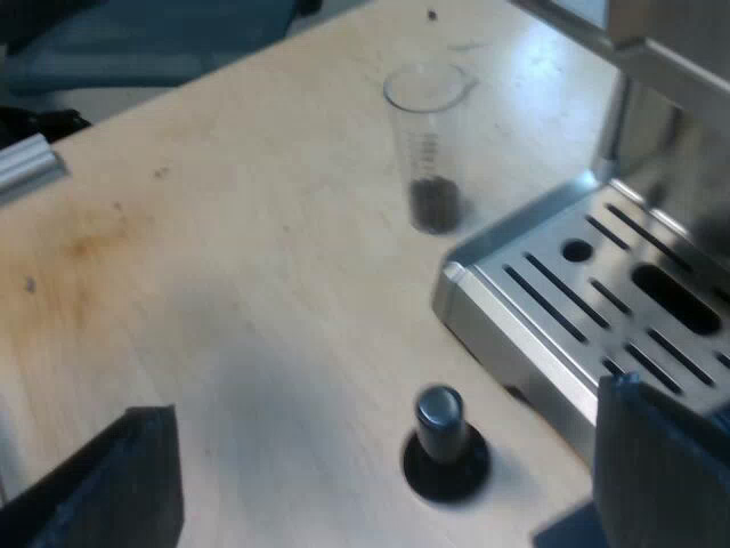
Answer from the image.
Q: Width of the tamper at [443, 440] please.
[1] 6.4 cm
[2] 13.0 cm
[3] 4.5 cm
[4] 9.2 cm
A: 3
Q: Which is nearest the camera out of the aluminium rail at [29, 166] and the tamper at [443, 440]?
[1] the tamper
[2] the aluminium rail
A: 1
